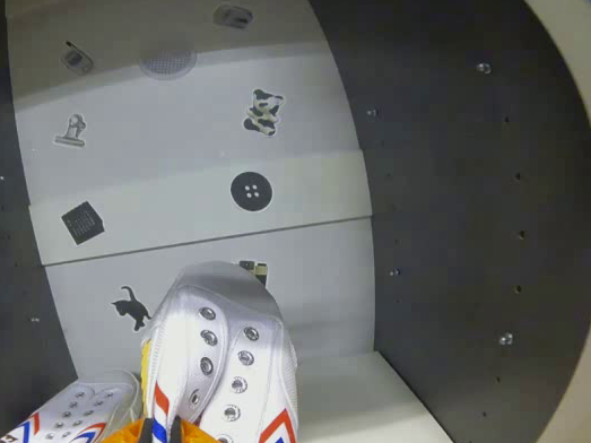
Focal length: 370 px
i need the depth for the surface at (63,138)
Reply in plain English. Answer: It's 303 millimetres away.
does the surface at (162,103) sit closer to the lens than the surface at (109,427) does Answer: No
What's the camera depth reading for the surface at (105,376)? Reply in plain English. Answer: Roughly 294 millimetres.
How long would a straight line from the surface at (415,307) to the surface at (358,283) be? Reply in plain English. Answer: Straight line: 86 millimetres.
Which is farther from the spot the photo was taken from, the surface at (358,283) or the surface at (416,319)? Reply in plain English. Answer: The surface at (358,283) is further away.
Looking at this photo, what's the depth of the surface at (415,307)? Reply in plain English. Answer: It's roughly 289 millimetres from the lens.
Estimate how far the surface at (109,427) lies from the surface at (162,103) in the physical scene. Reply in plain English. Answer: 327 millimetres
